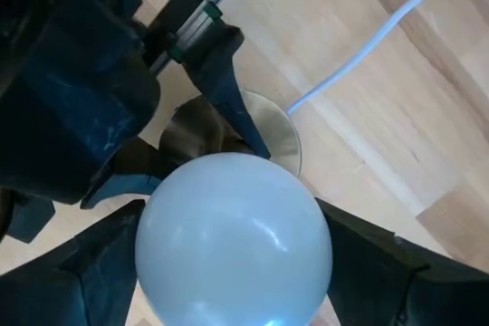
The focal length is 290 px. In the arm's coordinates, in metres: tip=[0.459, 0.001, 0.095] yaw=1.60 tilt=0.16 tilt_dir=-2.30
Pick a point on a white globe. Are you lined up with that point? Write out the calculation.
White globe: at (234, 244)
Where the gripper would land: (230, 213)
Gap right in the picture ≈ 0.002 m
Gap up in the picture ≈ 0.007 m (measured in the arm's xy plane; from this camera angle, the point appears below the landing spot)
Picture right, in the arm's axes = (cos(yaw), sin(yaw)) = (cos(1.60), sin(1.60)) = (-0.029, 1.000)
Picture up, in the arm's axes = (-sin(yaw), cos(yaw)) = (-1.000, -0.029)
Move = gap right * picture right + gap up * picture up = 0.002 * (-0.029, 1.000) + 0.007 * (-1.000, -0.029) = (-0.007, 0.002) m
Goal = tip + move = (0.459, 0.001) + (-0.007, 0.002) = (0.452, 0.003) m
Length of the move = sqrt((-0.007)^2 + 0.002^2) = 0.007 m
Lined up (within 0.02 m)? 0.007 < 0.02, so yes
